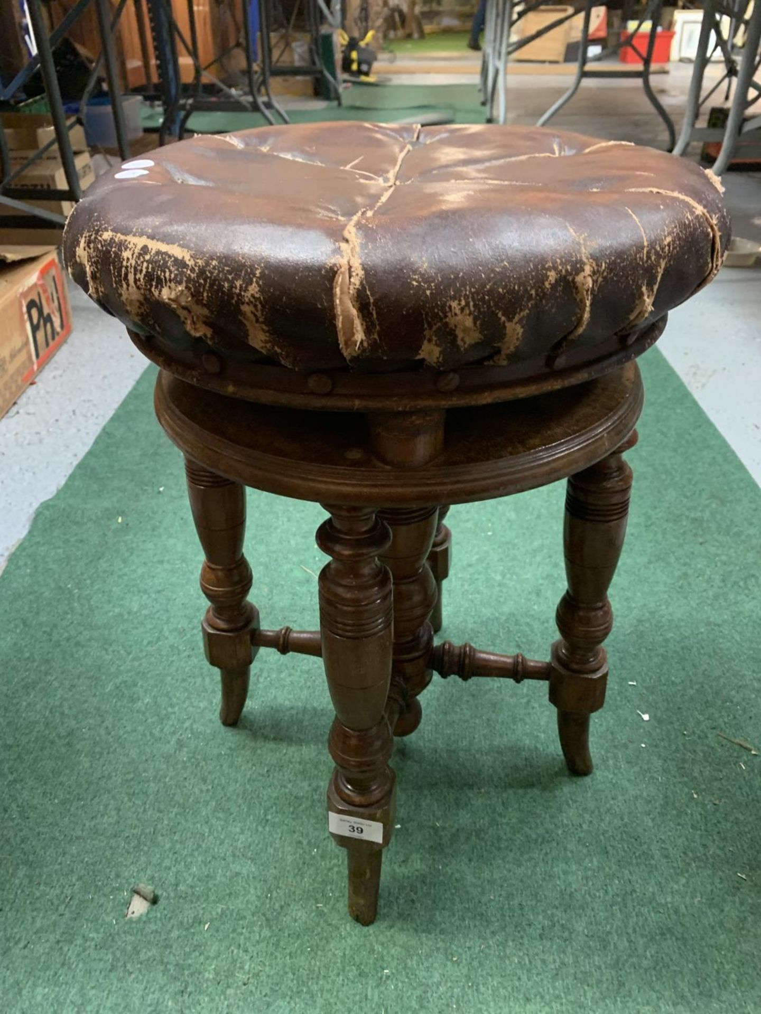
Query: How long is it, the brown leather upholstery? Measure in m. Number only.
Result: 0.372
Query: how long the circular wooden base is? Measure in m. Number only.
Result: 0.284
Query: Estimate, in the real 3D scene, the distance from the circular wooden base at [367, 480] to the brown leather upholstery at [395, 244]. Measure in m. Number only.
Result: 0.148
